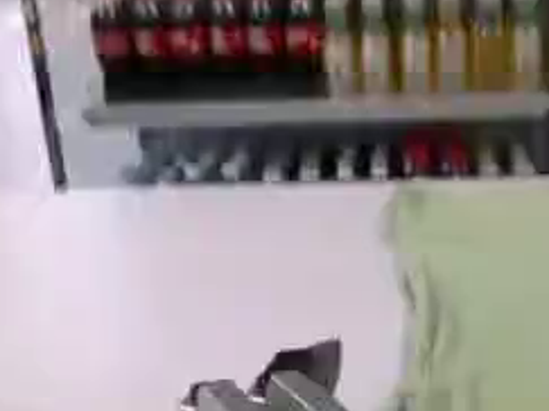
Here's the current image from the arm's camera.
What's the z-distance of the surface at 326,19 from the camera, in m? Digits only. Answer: 1.429
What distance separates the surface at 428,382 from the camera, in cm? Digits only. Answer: 41.9
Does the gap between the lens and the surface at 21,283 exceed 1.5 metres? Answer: No
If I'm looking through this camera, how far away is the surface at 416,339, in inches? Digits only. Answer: 18.3
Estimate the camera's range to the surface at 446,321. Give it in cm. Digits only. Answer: 47.9
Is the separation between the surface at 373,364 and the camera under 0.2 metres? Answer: No
